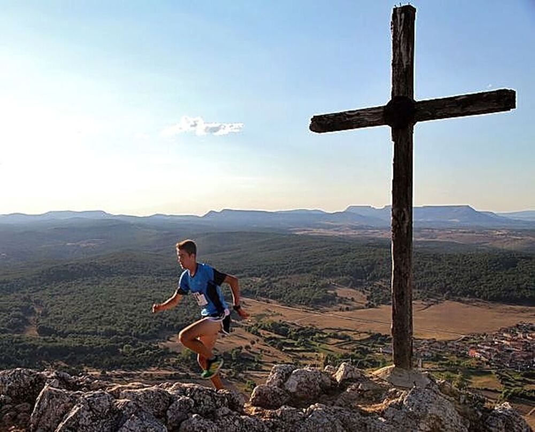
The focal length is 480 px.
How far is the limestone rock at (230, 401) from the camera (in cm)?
498.8
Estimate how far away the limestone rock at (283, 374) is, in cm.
581.6
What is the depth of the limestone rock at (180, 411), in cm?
455.1
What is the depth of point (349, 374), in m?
5.96
